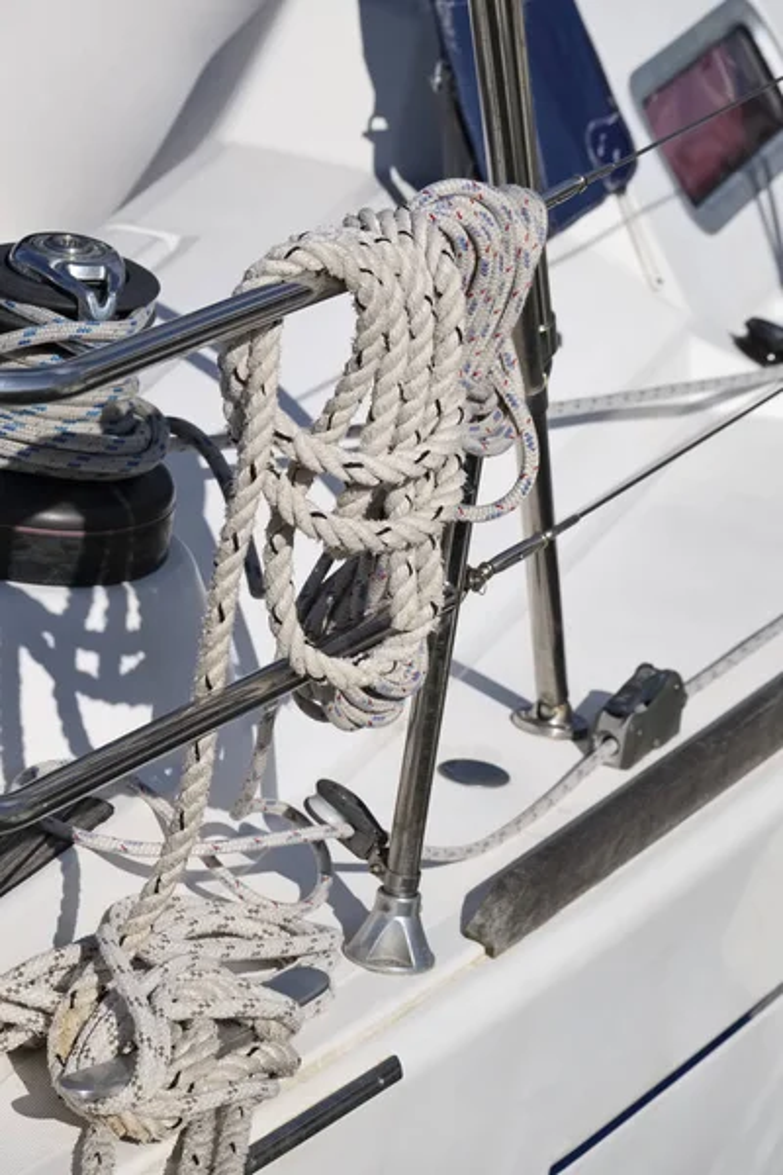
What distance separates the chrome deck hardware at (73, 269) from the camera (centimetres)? roughly 268.0cm
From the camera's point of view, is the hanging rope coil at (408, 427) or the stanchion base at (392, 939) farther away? the stanchion base
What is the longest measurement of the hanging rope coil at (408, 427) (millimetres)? roughly 411mm
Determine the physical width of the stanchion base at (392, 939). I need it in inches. roughly 2.7in
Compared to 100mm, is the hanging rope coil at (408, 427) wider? yes
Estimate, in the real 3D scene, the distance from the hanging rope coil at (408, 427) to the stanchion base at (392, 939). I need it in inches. roughly 21.8in
